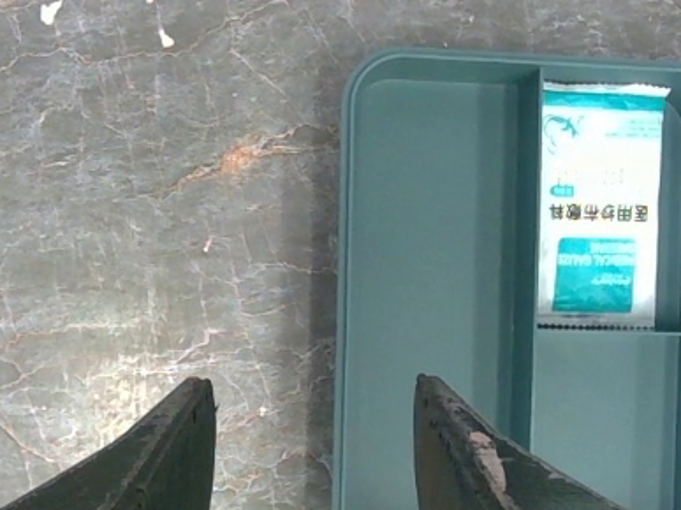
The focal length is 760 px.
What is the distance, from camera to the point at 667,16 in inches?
13.27

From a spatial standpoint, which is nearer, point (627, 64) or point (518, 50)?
point (627, 64)

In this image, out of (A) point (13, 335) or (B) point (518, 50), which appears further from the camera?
(B) point (518, 50)

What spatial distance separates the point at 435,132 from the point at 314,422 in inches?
5.18

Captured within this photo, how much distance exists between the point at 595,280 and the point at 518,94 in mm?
85

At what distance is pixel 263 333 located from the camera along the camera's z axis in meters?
0.313

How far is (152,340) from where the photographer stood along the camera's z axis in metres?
0.308

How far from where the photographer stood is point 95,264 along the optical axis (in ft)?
1.009

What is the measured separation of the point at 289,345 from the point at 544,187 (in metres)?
0.123

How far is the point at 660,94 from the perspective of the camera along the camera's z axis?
1.062 ft

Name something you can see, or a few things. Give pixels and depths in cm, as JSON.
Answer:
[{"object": "shallow teal tray", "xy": [435, 227], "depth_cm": 32.2}]

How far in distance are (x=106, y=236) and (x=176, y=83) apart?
6.9cm

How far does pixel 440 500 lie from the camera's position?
0.108 m

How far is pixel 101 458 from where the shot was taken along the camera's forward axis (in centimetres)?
9.9

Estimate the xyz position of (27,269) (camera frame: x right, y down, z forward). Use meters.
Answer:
(-0.127, 0.006, 0.305)

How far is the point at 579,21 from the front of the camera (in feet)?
1.092

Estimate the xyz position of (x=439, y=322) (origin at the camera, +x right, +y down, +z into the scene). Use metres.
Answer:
(0.041, 0.029, 0.321)
